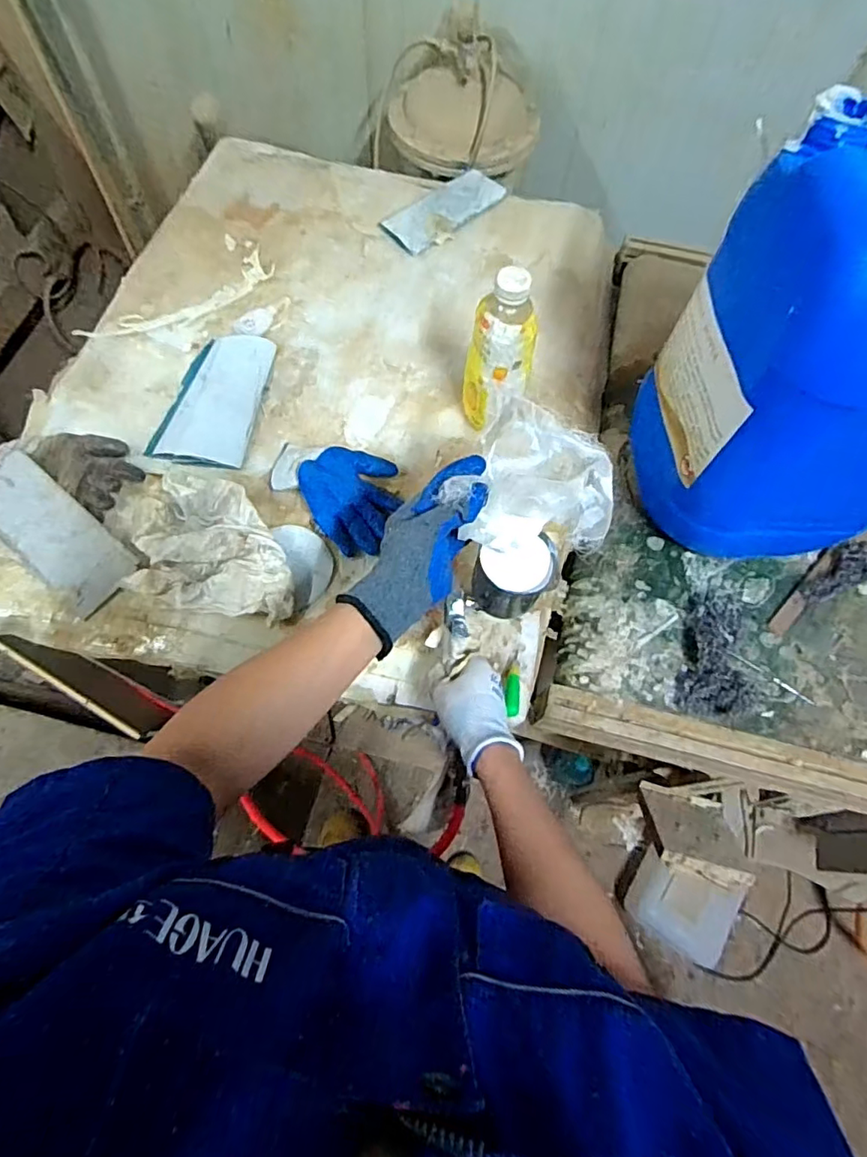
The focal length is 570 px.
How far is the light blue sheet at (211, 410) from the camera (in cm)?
80.9
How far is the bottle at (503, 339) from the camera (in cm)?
72.1
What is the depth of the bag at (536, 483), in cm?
52.7
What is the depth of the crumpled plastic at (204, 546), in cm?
69.0
